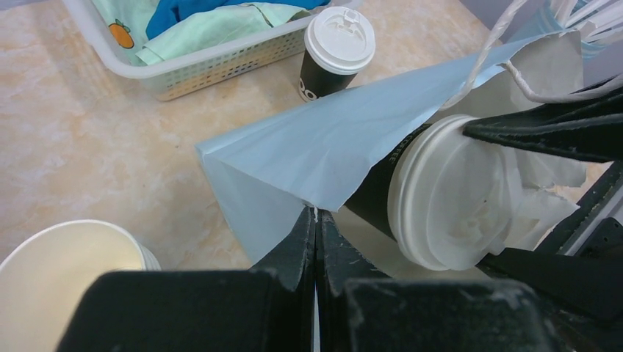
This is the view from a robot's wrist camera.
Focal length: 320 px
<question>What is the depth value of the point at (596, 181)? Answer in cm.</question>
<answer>55.1 centimeters</answer>
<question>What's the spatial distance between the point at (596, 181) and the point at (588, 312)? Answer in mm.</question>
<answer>569 millimeters</answer>
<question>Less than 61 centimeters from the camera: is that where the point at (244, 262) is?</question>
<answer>yep</answer>
